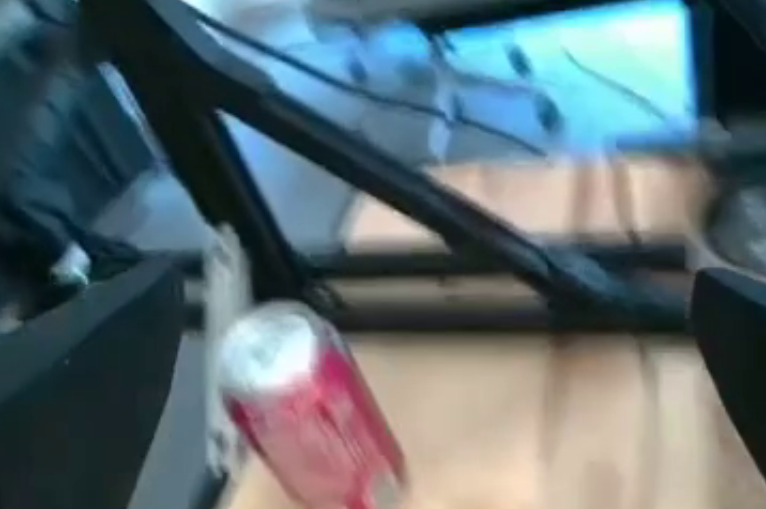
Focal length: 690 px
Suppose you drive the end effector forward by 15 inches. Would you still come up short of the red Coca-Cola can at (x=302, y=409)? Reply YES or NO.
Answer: NO.
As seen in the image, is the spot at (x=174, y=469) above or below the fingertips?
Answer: Below.
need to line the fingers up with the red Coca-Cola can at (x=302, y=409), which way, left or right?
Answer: left
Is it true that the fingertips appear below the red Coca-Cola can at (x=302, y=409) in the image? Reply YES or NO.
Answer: NO.
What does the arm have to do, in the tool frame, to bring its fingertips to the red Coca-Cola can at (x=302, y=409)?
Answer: 2.0 inches to the left, then 6.3 inches down, then 6.5 inches forward.
